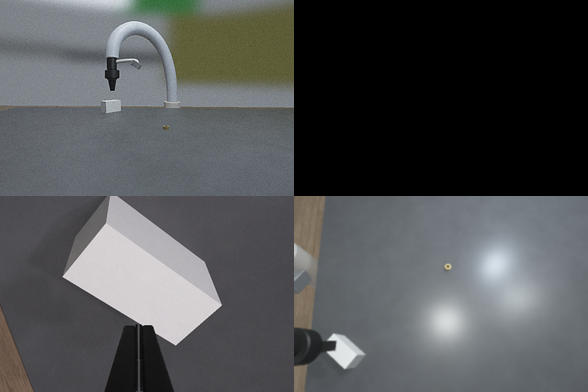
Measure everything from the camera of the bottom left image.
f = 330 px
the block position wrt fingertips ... Right: 2 millimetres, up: 6 millimetres, forward: 42 millimetres
